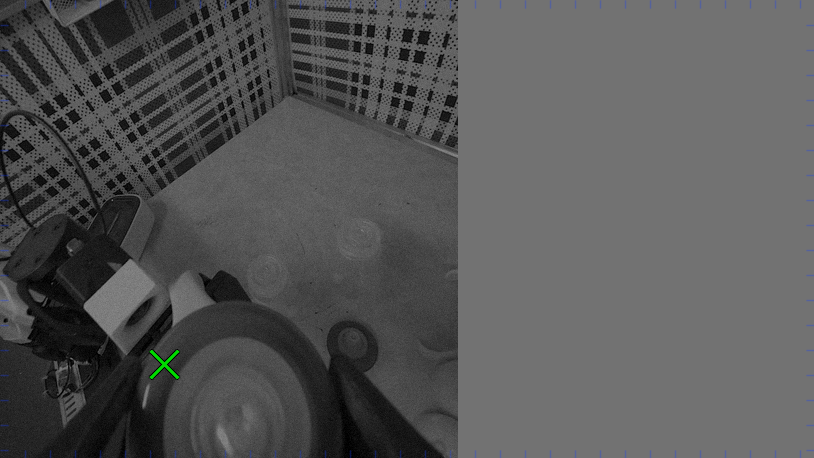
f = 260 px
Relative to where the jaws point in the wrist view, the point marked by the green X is 2.0 cm up.
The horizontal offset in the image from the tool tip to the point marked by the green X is 2.1 cm left.
